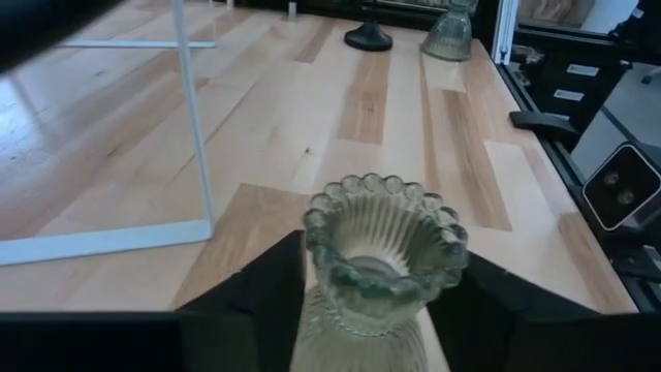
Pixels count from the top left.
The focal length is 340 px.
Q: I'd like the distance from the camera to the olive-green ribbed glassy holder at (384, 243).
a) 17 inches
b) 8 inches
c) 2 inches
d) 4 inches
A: d)
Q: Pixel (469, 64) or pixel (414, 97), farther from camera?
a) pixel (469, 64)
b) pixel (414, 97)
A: a)
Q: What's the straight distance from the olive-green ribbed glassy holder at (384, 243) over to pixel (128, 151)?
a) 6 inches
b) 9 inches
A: b)
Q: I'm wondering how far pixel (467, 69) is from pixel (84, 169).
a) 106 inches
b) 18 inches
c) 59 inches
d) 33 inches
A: b)
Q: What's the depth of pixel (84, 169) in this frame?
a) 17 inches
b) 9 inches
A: b)
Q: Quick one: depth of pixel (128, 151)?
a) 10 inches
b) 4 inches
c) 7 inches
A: a)
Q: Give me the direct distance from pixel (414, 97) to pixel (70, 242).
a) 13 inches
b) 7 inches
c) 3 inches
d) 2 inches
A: a)
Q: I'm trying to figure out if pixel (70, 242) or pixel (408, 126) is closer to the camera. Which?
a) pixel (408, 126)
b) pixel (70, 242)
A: b)
